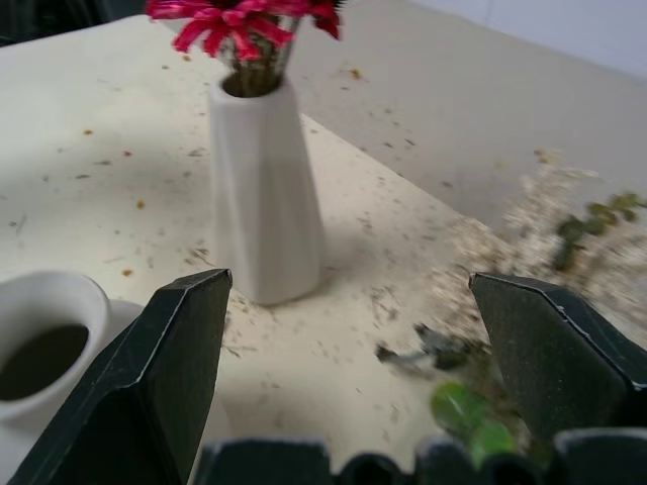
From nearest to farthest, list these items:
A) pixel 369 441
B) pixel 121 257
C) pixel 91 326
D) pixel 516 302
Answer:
pixel 516 302
pixel 91 326
pixel 369 441
pixel 121 257

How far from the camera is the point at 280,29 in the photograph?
155 millimetres

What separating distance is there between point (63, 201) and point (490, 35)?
0.65 meters

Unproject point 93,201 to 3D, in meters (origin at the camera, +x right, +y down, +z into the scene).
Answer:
(-0.204, -0.037, 0.358)

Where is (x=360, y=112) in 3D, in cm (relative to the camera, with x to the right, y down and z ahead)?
(4.9, -15.3, 46.6)

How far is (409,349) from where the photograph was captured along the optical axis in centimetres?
26.5

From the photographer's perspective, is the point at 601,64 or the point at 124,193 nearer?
the point at 124,193

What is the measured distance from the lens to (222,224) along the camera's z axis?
251 millimetres

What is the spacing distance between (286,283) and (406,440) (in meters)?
0.12

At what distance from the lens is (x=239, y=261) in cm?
26.4

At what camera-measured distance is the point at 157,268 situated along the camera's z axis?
1.008 feet

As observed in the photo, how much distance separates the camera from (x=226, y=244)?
0.861ft

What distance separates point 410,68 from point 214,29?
1.501 ft

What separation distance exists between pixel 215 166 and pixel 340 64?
0.39 m

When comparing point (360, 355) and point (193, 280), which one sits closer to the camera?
point (193, 280)

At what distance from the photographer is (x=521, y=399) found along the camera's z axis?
82 mm

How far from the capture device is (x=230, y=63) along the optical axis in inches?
7.91

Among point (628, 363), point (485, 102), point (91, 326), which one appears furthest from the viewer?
point (485, 102)

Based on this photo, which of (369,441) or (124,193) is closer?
(369,441)

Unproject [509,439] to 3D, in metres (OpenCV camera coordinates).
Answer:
(0.100, 0.103, 0.208)

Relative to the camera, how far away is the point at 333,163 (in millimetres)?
403

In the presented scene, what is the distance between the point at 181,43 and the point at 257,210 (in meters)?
0.10

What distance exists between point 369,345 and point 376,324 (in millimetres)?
17
